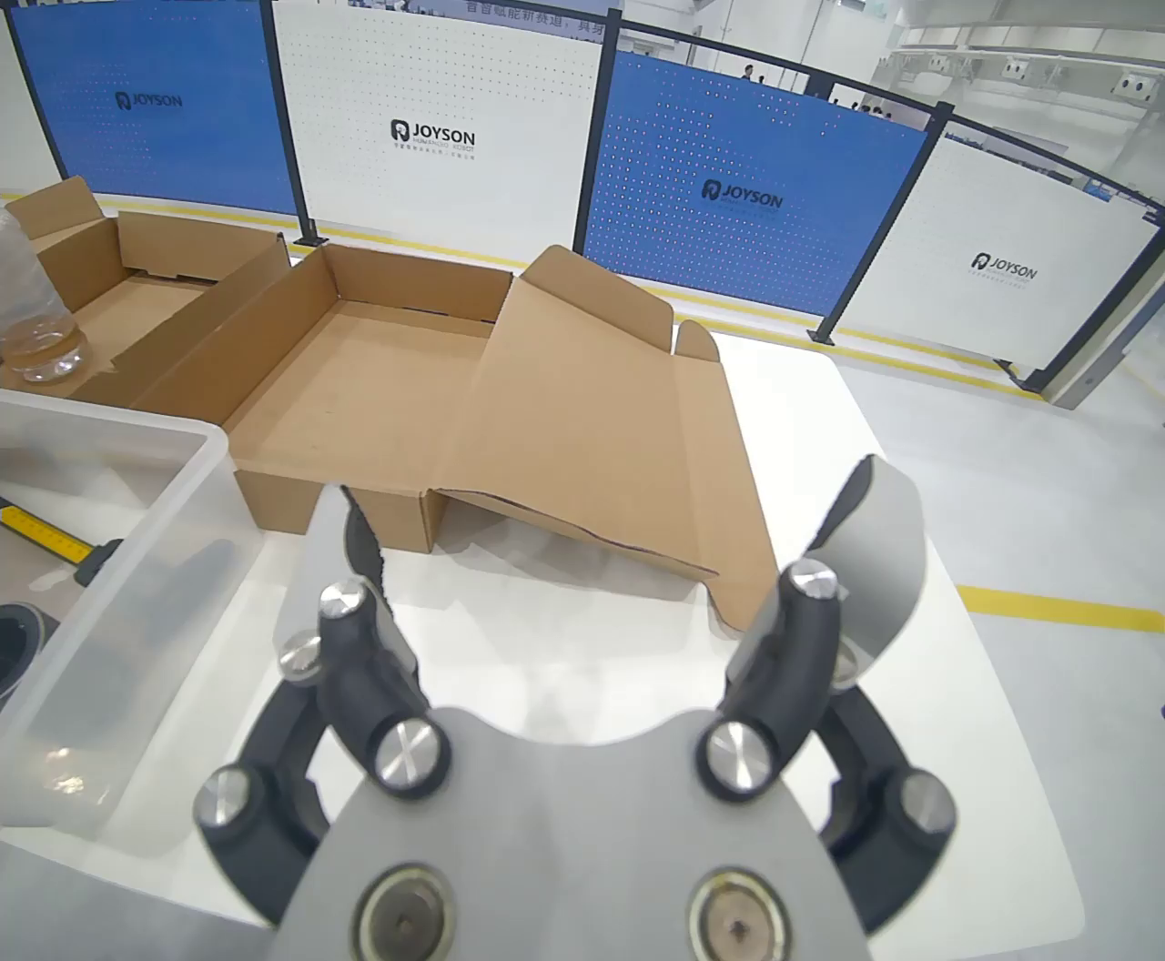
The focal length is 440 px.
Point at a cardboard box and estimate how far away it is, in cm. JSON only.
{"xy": [369, 371], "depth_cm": 42.8}
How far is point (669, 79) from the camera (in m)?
1.763
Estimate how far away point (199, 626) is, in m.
0.239
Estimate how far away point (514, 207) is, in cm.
218.0
